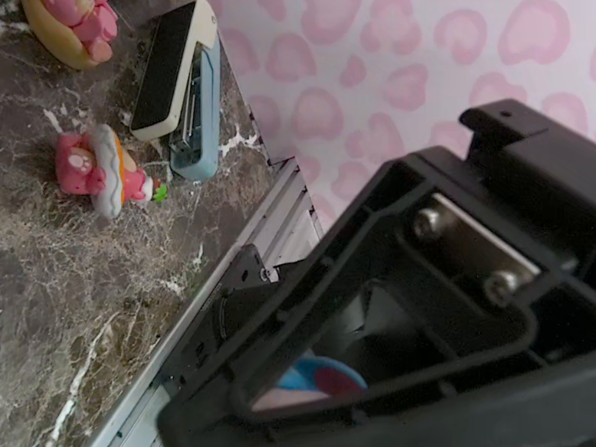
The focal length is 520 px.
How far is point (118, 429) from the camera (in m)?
0.346
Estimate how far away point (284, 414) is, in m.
0.091
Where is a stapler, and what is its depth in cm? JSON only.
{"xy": [177, 108], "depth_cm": 39.9}
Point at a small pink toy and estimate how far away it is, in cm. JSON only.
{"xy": [100, 172], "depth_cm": 31.4}
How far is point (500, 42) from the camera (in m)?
0.591
